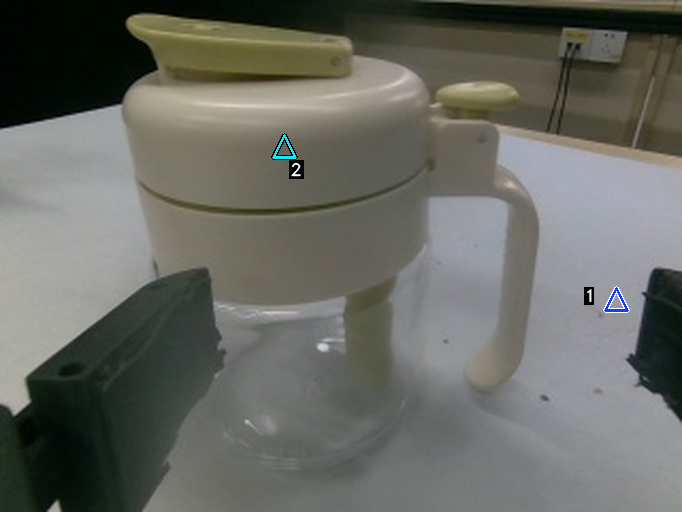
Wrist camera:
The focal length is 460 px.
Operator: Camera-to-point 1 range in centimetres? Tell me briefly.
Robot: Looks like 21.8 cm.
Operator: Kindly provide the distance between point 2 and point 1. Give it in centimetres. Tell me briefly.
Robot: Just about 19.7 cm.
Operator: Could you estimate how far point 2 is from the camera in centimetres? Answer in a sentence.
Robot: I'd say 9.7 cm.
